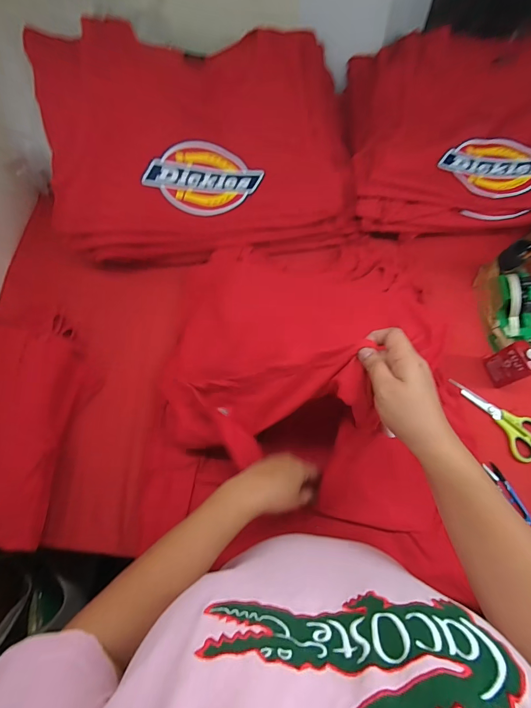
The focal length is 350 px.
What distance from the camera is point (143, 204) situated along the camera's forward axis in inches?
27.23

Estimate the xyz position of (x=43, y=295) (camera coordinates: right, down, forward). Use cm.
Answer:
(-46.1, -12.1, 71.7)

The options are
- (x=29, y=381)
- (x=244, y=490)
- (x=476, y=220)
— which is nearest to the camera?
(x=244, y=490)

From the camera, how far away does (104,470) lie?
606mm

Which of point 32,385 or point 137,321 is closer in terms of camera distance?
point 32,385

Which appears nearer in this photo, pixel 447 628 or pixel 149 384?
pixel 447 628

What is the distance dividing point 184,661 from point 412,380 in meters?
0.293

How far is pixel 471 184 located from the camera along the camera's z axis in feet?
2.242

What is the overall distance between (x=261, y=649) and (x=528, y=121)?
97.6cm

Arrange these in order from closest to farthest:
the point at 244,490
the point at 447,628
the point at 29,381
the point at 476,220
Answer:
the point at 447,628 → the point at 244,490 → the point at 29,381 → the point at 476,220

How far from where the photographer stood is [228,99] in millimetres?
681

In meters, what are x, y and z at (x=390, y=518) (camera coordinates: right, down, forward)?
(0.200, 0.264, 0.555)

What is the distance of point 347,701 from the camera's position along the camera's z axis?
197 mm

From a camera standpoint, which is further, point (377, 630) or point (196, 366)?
point (196, 366)

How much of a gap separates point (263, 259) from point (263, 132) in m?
0.253

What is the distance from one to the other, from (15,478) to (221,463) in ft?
1.054

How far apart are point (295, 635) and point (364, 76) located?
988 millimetres

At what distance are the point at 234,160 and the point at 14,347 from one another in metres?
0.548

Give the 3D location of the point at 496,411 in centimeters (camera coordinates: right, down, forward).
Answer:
(40.8, 10.2, 61.0)

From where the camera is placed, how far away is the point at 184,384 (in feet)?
1.946

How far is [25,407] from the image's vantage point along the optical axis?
580mm

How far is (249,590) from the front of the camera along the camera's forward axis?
0.279m

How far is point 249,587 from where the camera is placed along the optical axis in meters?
0.285
